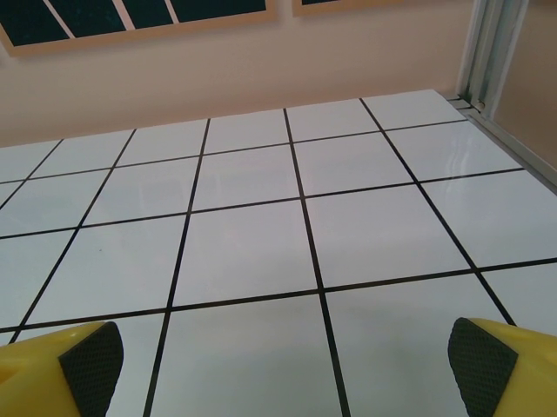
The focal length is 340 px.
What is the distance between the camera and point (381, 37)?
42.8 centimeters.
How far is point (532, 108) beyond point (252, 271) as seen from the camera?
Estimated 12.0 centimeters.
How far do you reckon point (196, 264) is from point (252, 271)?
Looks like 4.4 centimeters.
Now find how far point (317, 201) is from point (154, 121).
About 29.5 centimeters.
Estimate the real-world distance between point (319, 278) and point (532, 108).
My estimate is 31.8 centimeters.
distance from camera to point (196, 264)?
25.4 centimeters from the camera.
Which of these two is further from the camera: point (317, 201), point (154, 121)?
Point (154, 121).
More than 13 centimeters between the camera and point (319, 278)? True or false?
true
